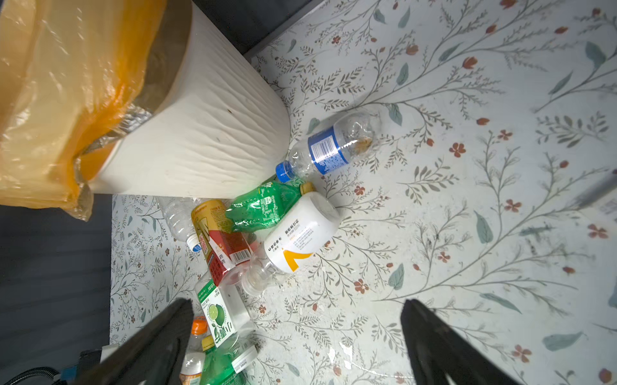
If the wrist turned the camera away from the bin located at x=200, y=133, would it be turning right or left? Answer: right
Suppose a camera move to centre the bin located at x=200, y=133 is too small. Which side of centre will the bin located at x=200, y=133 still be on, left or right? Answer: left
